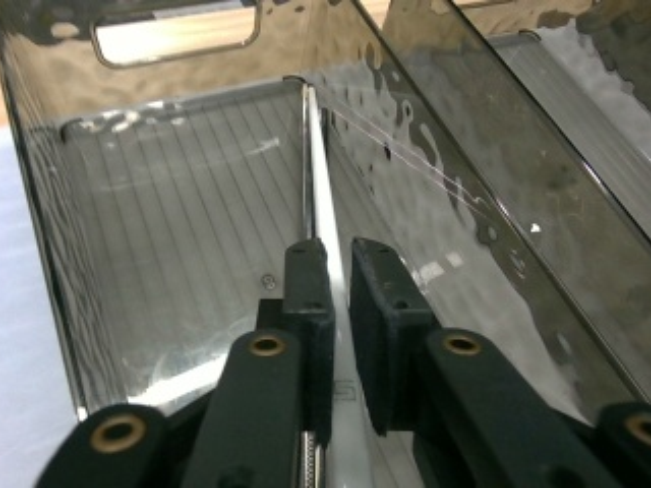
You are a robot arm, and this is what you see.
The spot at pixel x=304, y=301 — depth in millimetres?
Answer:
80 millimetres
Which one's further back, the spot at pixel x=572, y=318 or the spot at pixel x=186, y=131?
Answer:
the spot at pixel x=186, y=131
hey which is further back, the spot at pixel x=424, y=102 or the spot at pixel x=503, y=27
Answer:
the spot at pixel x=503, y=27
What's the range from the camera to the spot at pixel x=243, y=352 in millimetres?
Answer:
69 millimetres
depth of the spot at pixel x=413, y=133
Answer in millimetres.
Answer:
200 millimetres
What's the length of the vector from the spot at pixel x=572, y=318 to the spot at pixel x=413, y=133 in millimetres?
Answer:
98 millimetres
